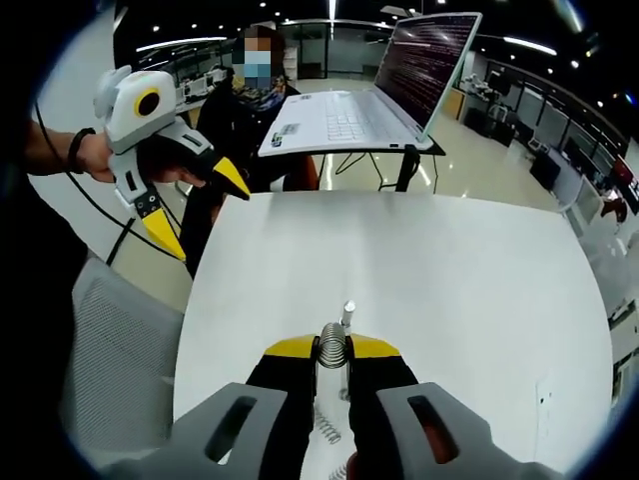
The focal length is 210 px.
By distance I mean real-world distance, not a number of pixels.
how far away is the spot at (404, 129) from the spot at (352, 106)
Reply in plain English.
The direct distance between the spot at (352, 106) and the spot at (404, 129) works out to 15.1 cm.
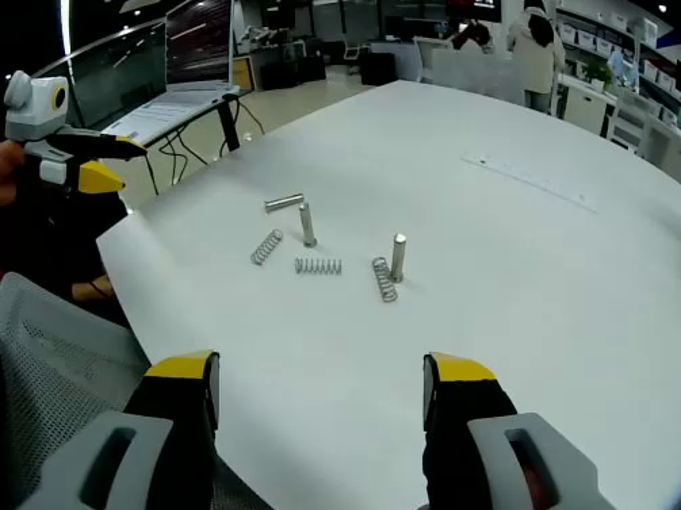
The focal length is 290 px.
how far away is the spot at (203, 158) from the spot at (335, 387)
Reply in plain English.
The direct distance between the spot at (335, 387) and the spot at (203, 158) works out to 275.0 cm.
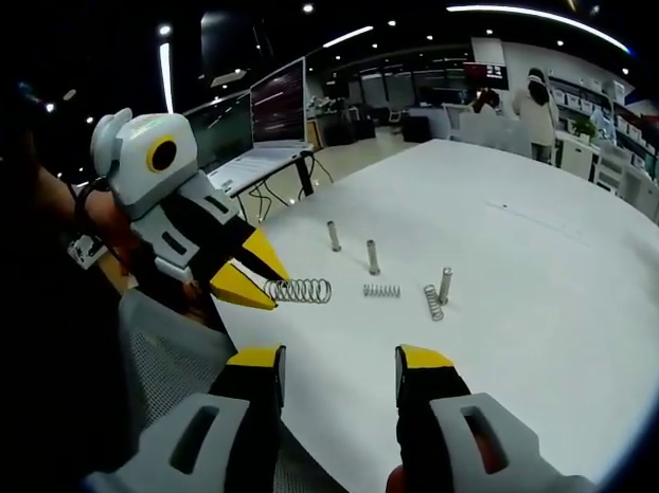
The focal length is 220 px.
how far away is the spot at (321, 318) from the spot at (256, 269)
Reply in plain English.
The direct distance between the spot at (256, 269) and the spot at (321, 318) works out to 16.1 cm.
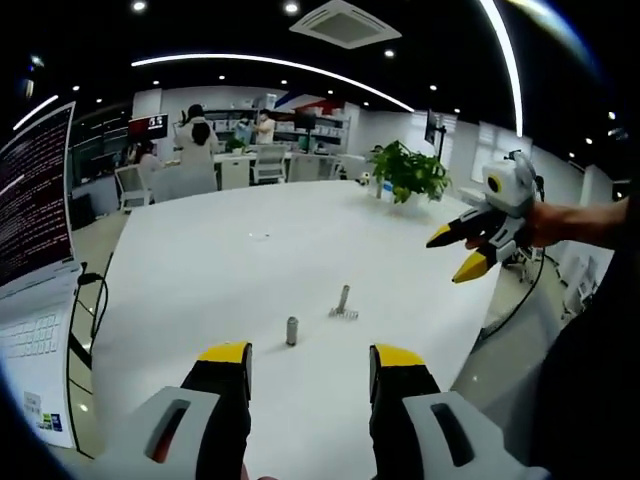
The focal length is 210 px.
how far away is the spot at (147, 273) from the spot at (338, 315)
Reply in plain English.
The direct distance between the spot at (338, 315) and the spot at (147, 273) works out to 45.3 cm.
